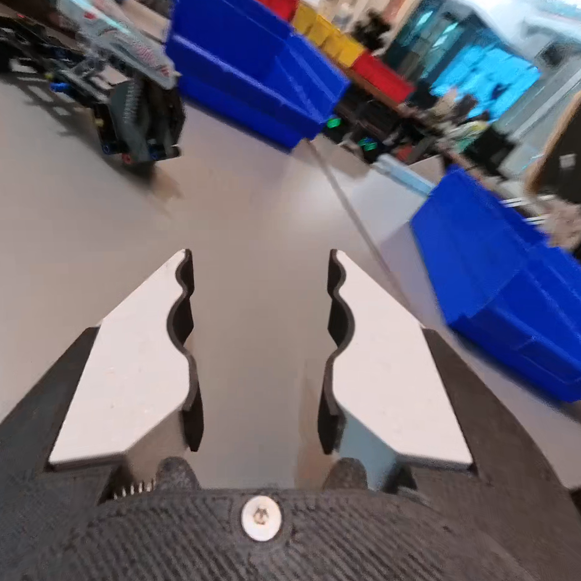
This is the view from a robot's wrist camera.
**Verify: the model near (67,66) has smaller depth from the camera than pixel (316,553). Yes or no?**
no

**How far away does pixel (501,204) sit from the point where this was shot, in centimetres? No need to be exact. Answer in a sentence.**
The range from the camera to pixel (501,204) is 56 centimetres.

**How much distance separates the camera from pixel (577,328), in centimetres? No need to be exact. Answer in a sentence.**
Pixel (577,328) lies at roughly 47 centimetres from the camera.

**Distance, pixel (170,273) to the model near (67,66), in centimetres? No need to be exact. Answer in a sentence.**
The distance separating pixel (170,273) and the model near (67,66) is roughly 21 centimetres.

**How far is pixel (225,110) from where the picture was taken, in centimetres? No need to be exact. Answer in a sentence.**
In this image, the depth of pixel (225,110) is roughly 39 centimetres.

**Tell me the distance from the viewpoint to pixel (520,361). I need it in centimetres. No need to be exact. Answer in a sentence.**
From the viewpoint of this photo, pixel (520,361) is 38 centimetres away.

